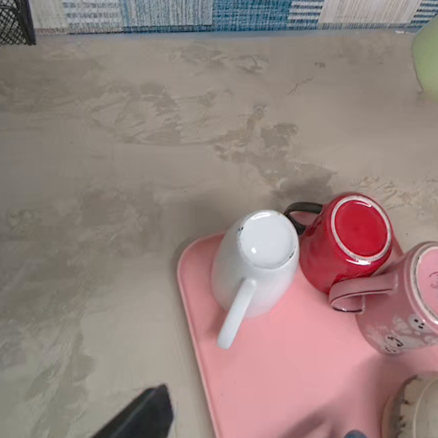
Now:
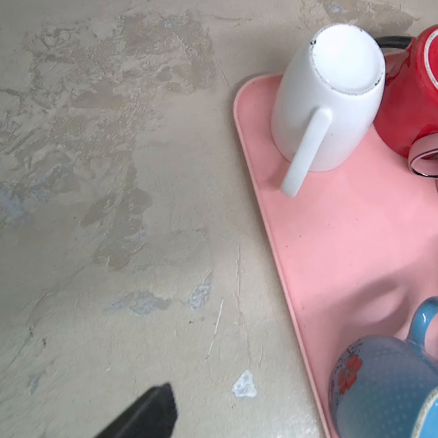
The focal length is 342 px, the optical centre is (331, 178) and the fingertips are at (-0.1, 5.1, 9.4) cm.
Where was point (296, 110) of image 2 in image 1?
[228, 278]
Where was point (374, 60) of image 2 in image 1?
[289, 238]
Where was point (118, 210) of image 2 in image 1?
[62, 379]
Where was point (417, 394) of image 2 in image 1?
out of view
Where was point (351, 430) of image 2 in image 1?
out of view
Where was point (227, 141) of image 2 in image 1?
[170, 298]
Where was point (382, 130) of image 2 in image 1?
[307, 275]
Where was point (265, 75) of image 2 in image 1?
[207, 236]
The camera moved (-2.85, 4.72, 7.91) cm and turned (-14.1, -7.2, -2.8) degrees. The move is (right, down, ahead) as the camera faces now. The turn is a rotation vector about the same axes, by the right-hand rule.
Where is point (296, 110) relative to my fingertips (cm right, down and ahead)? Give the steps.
Same point in image 1: (228, 278)
Lens distortion: small, but non-square pixels can throw off triangulation
Depth ≈ 24.1 cm
Right of the camera ≈ -2.4 cm
Down from the camera ≈ -4.4 cm
Offset = (right, down, depth) − fingertips = (-2.4, -4.4, 24.1) − (-0.1, 5.1, 9.4) = (-2.3, -9.5, 14.7) cm
Between the fingers? no
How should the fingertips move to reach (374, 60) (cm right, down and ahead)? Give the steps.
Same point in image 1: (289, 238)
Lens distortion: small, but non-square pixels can throw off triangulation
Depth ≈ 23.1 cm
Right of the camera ≈ 2.9 cm
Down from the camera ≈ -7.4 cm
Offset = (right, down, depth) − fingertips = (2.9, -7.4, 23.1) − (-0.1, 5.1, 9.4) = (3.0, -12.5, 13.7) cm
Between the fingers? no
